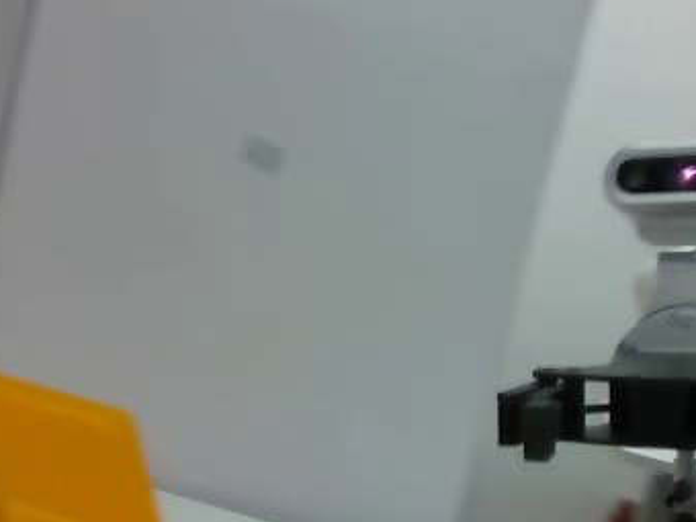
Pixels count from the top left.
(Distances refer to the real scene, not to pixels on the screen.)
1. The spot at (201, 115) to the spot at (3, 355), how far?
Estimated: 9.4 in.
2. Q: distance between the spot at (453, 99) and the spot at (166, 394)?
approx 11.8 in
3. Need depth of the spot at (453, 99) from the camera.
The spot at (453, 99) sits about 34.4 in away.
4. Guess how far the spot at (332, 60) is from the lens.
Maybe 34.8 in.
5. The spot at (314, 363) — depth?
Around 35.5 in.
